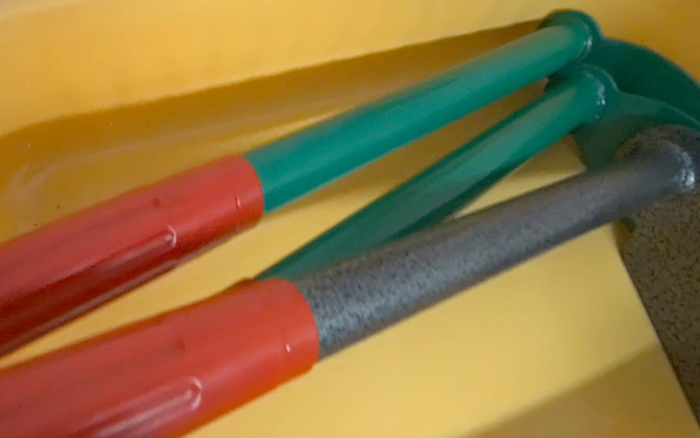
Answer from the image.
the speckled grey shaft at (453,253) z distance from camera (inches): 6.9
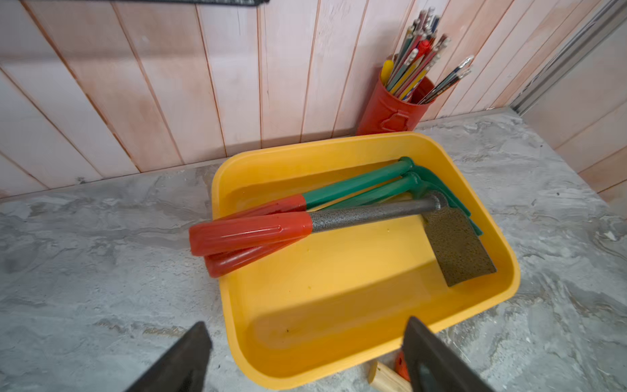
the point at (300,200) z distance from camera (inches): 11.0
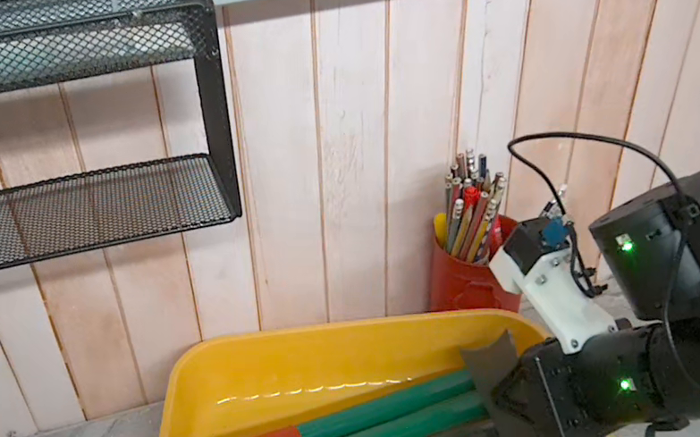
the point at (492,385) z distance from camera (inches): 21.0
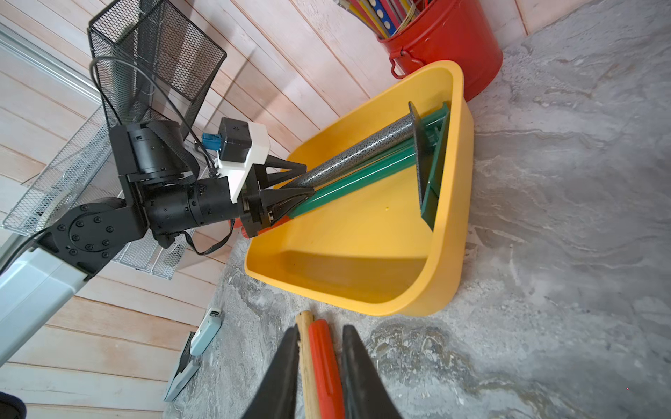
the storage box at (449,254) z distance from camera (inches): 6.7
